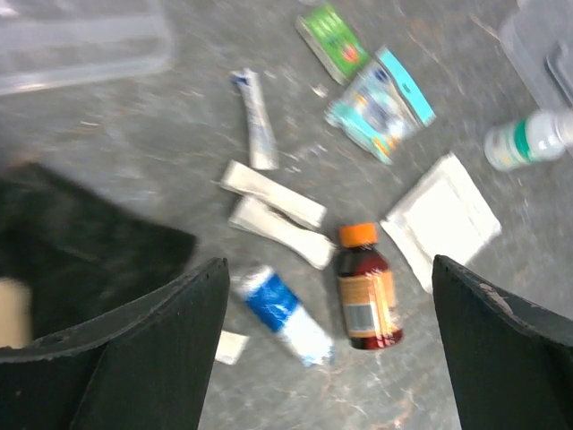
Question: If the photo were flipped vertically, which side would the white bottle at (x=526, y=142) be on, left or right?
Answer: Right.

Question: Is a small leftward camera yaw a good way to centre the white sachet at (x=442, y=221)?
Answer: No.

